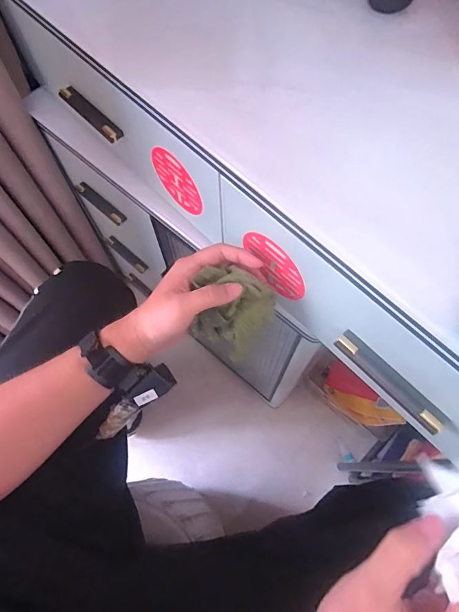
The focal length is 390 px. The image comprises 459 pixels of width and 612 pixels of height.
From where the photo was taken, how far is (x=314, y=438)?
936 mm

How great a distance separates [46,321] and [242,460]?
2.071 ft

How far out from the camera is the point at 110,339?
15.39 inches

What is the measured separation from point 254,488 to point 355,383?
1.151 ft

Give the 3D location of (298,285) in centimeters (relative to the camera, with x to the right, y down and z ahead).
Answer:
(7.2, -2.1, 39.9)

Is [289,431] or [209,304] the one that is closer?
[209,304]

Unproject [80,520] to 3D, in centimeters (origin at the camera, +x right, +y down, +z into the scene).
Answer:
(-16.9, 24.3, 43.7)

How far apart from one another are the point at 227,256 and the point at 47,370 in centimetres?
21.7

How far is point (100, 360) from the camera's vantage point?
38.8 centimetres

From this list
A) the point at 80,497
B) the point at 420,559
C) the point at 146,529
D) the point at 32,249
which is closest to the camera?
the point at 420,559

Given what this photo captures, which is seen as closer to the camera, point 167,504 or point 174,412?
point 167,504

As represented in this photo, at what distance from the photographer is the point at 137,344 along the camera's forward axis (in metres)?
0.390

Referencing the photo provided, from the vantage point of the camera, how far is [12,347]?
0.467 m

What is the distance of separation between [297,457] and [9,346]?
0.698 m

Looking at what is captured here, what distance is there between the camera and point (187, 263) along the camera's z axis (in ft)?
1.302

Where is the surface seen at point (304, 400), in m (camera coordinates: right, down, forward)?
(0.189, 0.237, 0.967)

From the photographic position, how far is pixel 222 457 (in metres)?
0.940

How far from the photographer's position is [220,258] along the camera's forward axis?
402 millimetres

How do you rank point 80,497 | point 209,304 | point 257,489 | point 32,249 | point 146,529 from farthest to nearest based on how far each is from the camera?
point 257,489 → point 32,249 → point 146,529 → point 80,497 → point 209,304

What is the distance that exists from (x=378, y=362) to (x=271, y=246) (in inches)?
5.99

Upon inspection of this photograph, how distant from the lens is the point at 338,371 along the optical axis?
100.8 centimetres

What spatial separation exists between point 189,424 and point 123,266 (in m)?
0.424

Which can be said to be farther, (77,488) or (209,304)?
(77,488)
